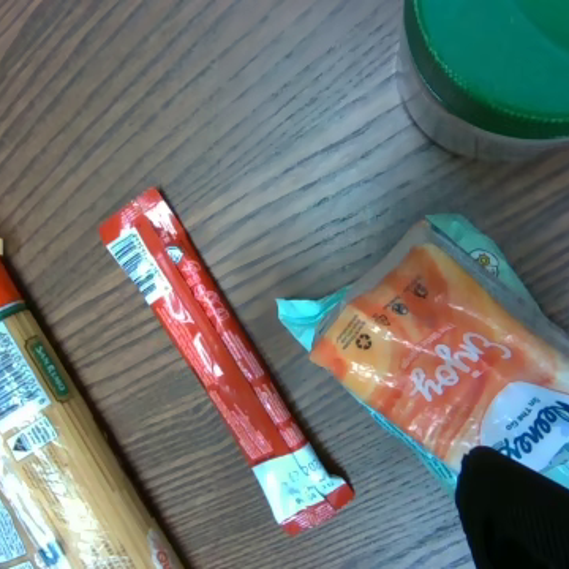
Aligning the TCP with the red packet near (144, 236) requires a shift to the left.
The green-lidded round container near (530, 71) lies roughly 10 centimeters from the fingertips.
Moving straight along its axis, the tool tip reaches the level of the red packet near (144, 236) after 14 centimeters.
